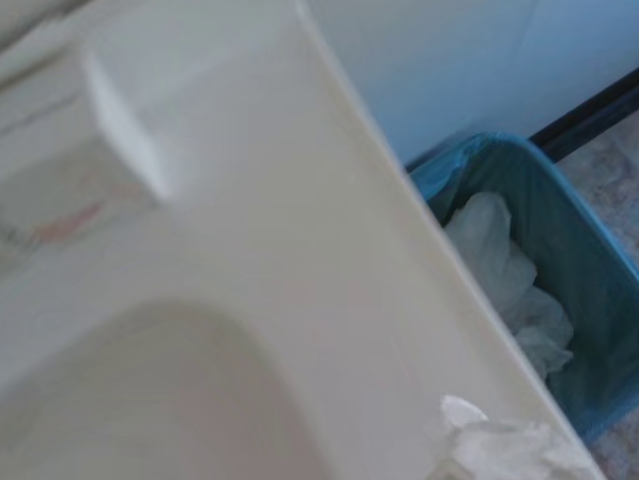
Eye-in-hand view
- is the spot at 632,402 closer than 10 inches to the camera
- no
- So how far is the spot at 443,199 from the bin near 574,288? I need it in inches.
- I get 8.1 inches.
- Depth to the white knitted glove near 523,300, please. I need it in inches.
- I can't find the white knitted glove in this picture.
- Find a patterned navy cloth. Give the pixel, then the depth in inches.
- I can't find the patterned navy cloth in this picture.
